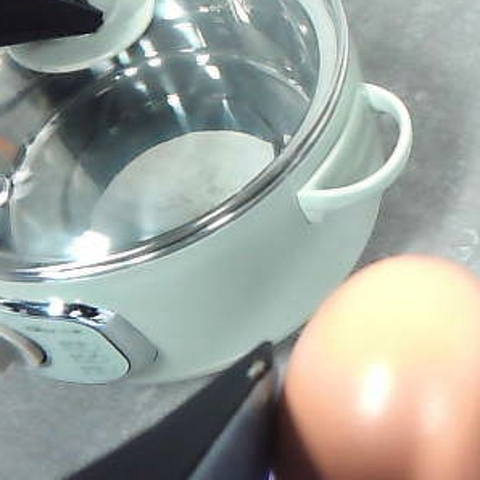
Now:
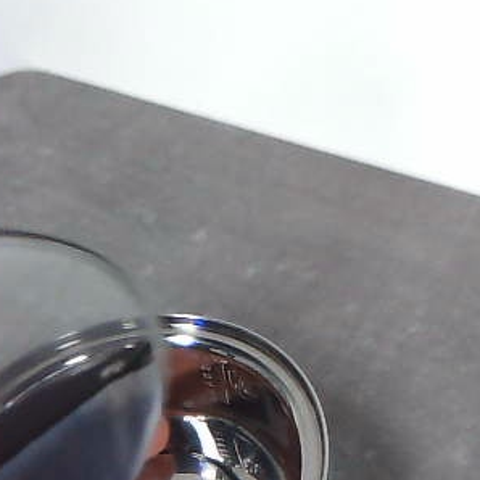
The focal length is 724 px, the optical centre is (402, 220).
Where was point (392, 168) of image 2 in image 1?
out of view
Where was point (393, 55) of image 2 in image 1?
out of view
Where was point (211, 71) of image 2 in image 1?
out of view
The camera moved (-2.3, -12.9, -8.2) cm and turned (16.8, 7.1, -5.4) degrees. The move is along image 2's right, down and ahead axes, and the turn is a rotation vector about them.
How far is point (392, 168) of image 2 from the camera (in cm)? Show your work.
In image 1: out of view, so can't triangulate
Estimated depth ≈ 88.9 cm
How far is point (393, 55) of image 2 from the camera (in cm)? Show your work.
In image 1: out of view, so can't triangulate
Estimated depth ≈ 79.7 cm
